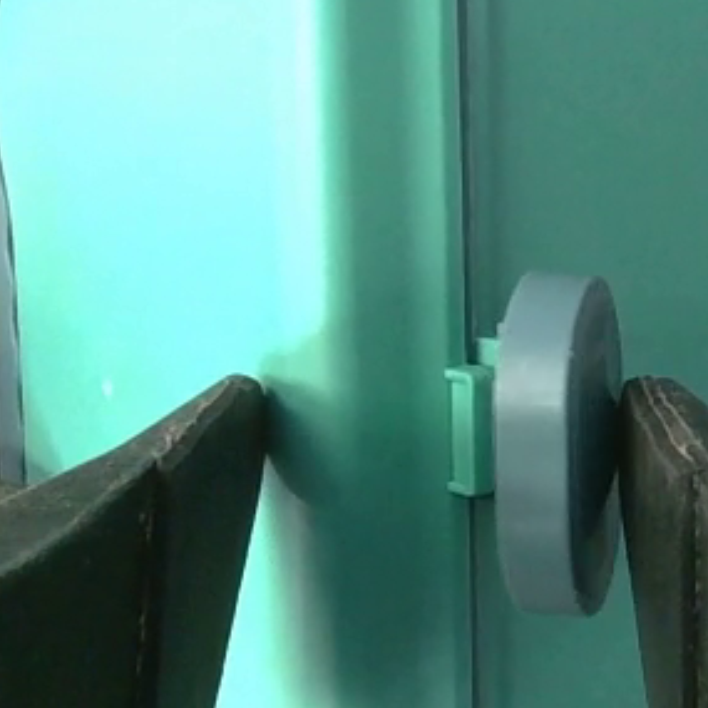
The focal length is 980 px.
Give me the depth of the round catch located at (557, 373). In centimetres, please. approximately 12.8 cm
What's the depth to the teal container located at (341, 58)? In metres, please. approximately 0.142 m
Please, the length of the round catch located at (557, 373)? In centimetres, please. approximately 4.6 cm
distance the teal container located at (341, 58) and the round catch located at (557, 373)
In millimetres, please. approximately 56 mm
